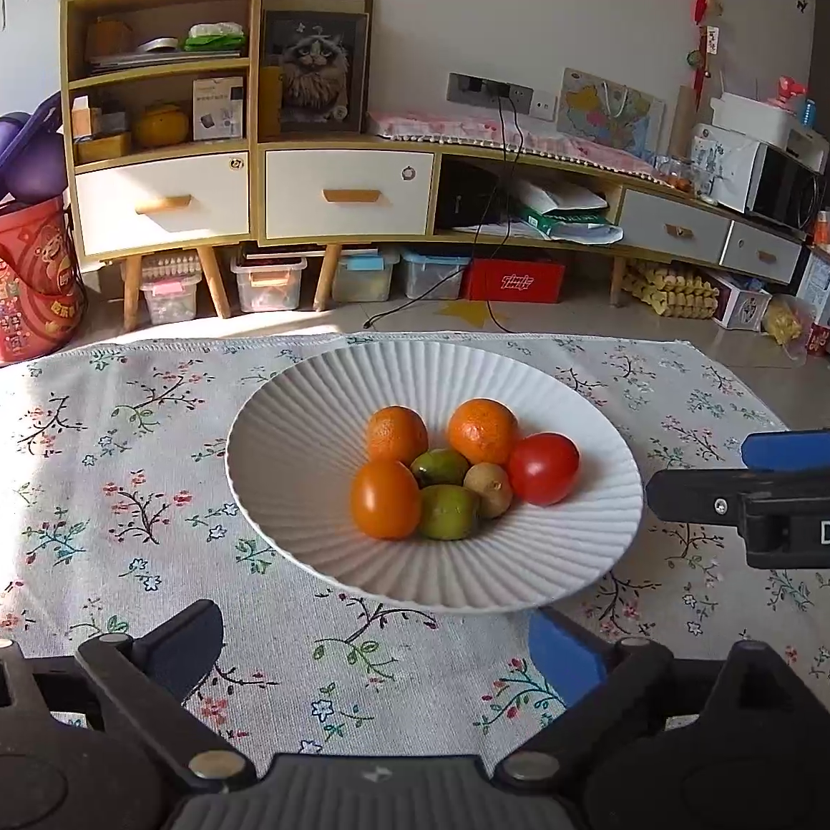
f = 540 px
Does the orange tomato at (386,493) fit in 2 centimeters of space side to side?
No
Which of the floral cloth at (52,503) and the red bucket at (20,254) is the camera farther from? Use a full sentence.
Comparing the red bucket at (20,254) and the floral cloth at (52,503), the more distant object is the red bucket.
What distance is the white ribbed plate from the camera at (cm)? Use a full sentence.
Measured from the camera, the white ribbed plate is 27.9 centimeters away.
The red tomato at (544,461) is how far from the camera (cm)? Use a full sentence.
Measured from the camera, the red tomato at (544,461) is 25.3 centimeters away.
